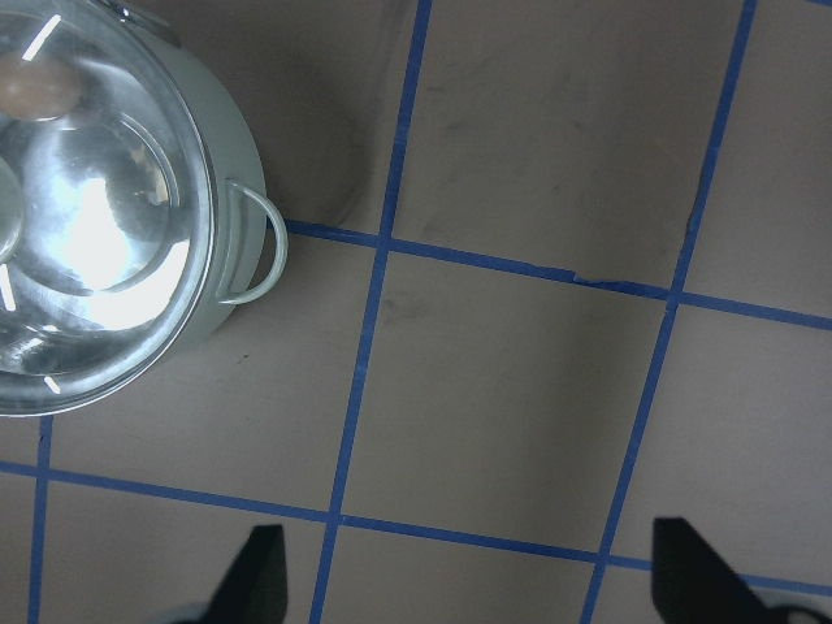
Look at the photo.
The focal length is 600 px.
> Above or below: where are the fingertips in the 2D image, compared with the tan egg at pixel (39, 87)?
In the 2D image, the fingertips are below the tan egg at pixel (39, 87).
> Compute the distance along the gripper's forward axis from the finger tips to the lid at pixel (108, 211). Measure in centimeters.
26.2 centimeters in the pointing direction.
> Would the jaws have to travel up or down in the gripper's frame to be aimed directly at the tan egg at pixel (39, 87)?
To aim directly at the tan egg at pixel (39, 87), the end effector must shift, in its own frame, up.
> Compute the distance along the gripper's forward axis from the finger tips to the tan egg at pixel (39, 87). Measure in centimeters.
23.5 centimeters in the pointing direction.
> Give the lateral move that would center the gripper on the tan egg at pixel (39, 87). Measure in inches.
Roughly 9.9 inches to the left for the tan egg at pixel (39, 87).
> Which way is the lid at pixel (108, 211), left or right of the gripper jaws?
Left, as far as I can tell.
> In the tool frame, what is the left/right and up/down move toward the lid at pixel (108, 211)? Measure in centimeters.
To line the gripper up with the lid at pixel (108, 211) in its own frame, it should move 22.5 centimeters to the left and 10.4 centimeters up.
